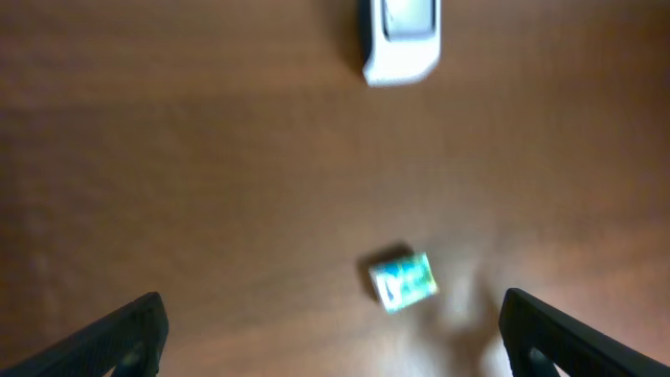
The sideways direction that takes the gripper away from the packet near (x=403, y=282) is left.
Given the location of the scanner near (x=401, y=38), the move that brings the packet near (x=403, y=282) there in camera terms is 0.7 cm left, 29.1 cm up and 2.3 cm back.
